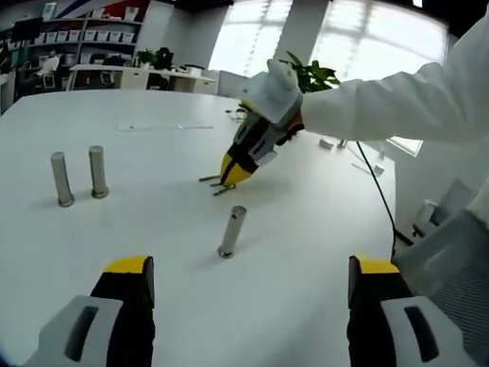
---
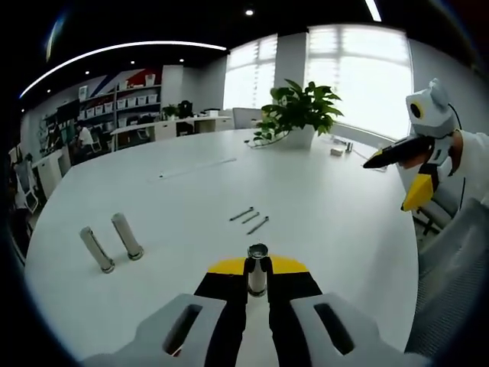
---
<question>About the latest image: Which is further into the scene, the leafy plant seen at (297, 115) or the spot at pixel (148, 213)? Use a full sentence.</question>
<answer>Of the leafy plant seen at (297, 115) and the spot at pixel (148, 213), the camera is farther from the leafy plant seen at (297, 115).</answer>
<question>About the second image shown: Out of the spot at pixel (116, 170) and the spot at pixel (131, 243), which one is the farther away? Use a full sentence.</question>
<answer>Out of the spot at pixel (116, 170) and the spot at pixel (131, 243), the one further from the camera is the spot at pixel (116, 170).</answer>
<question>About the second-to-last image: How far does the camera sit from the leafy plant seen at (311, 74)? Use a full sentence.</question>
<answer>Relative to the camera, the leafy plant seen at (311, 74) sits at a depth of 30.7 in.</answer>
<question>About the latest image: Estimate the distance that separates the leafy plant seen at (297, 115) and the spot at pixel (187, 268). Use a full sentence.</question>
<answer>The vector from the leafy plant seen at (297, 115) to the spot at pixel (187, 268) has a length of 29.7 in.</answer>
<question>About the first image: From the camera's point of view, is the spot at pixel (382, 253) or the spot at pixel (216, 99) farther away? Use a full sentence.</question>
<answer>Of the spot at pixel (216, 99) and the spot at pixel (382, 253), the one sitting further away is the spot at pixel (216, 99).</answer>
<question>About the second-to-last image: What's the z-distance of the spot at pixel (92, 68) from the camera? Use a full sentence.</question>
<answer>The camera is separated from the spot at pixel (92, 68) by 74.3 in.</answer>
